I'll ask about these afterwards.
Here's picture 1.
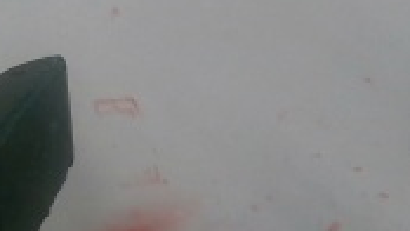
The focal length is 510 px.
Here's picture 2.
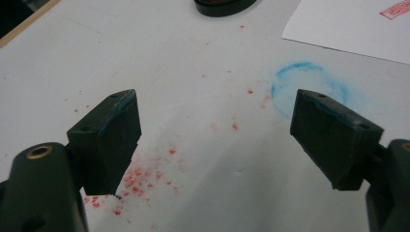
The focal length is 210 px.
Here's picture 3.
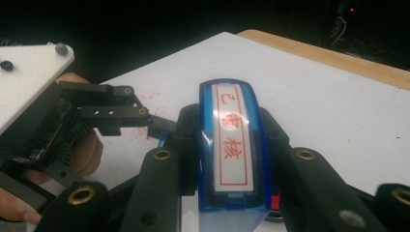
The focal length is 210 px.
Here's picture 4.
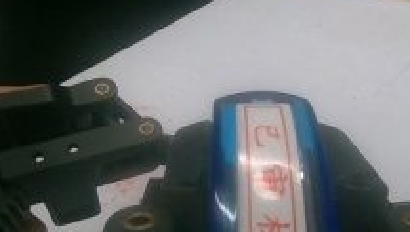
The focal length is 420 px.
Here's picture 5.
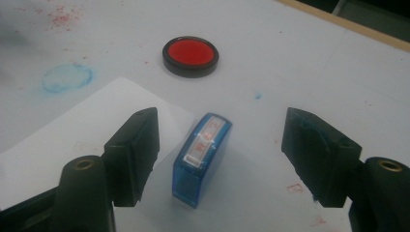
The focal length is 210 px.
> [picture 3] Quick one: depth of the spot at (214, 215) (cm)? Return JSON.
{"estimate_cm": 7.4}
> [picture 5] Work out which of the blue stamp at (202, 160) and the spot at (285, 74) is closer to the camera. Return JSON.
{"estimate": "blue stamp at (202, 160)"}
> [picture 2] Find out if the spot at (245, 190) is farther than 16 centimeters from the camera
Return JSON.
{"estimate": false}
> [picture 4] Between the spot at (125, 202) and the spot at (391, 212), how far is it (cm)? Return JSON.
{"estimate_cm": 22.9}
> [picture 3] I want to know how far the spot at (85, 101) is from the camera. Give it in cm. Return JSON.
{"estimate_cm": 16.4}
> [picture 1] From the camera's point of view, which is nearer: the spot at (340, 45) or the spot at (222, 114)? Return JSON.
{"estimate": "spot at (222, 114)"}
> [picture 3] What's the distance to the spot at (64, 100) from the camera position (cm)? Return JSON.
{"estimate_cm": 14.9}
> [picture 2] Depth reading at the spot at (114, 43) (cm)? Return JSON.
{"estimate_cm": 22.7}
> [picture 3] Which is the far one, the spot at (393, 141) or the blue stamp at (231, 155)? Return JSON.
{"estimate": "spot at (393, 141)"}
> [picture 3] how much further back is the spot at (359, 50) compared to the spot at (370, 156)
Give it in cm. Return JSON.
{"estimate_cm": 136.6}
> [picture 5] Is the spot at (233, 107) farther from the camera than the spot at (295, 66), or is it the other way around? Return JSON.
{"estimate": "spot at (295, 66)"}
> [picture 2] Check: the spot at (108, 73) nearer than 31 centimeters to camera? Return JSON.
{"estimate": true}
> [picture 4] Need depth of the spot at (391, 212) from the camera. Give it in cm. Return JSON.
{"estimate_cm": 7.2}
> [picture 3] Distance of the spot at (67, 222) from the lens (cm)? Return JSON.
{"estimate_cm": 4.8}
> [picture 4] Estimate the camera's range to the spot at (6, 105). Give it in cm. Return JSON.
{"estimate_cm": 13.0}
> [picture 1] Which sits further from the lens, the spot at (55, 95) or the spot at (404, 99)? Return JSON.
{"estimate": "spot at (404, 99)"}
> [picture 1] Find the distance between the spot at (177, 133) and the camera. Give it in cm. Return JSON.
{"estimate_cm": 16.3}
